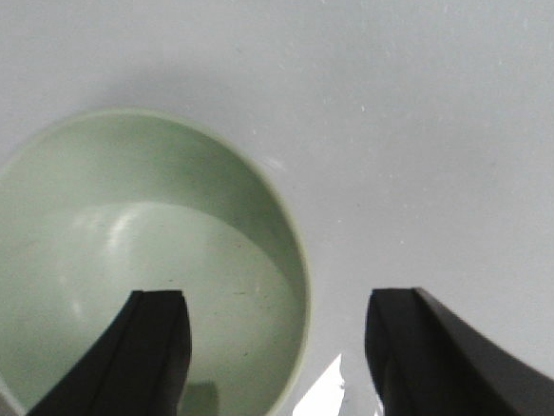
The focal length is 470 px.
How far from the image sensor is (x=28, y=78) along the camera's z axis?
0.746ft

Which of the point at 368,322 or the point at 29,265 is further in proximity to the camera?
the point at 29,265

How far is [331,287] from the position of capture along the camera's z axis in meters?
0.21

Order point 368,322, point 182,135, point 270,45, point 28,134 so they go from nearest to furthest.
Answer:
point 368,322
point 182,135
point 270,45
point 28,134

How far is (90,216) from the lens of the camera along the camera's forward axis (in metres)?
0.20

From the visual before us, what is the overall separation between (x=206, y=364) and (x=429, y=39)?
16.6cm

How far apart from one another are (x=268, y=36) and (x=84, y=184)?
0.10 metres

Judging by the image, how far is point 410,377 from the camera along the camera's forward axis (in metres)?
0.09

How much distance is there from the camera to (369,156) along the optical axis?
0.20m

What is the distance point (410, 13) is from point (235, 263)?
13.0cm

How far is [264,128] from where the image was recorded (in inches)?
8.32

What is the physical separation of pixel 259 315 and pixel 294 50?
4.55 inches

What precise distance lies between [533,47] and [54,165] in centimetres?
19.5

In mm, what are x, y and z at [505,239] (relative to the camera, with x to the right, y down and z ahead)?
(95, 13, 199)

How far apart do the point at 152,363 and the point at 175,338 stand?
11 millimetres

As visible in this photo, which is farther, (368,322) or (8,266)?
(8,266)

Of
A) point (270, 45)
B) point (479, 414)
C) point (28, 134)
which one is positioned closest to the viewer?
point (479, 414)

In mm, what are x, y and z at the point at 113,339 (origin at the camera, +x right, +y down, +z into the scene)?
(-32, 26, 92)

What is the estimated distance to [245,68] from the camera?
0.691 ft

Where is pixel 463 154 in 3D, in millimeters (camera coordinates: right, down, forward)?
(78, -22, 199)

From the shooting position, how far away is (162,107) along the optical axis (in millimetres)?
218

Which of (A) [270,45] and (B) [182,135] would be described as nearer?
(B) [182,135]

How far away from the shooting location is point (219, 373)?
19.4 centimetres
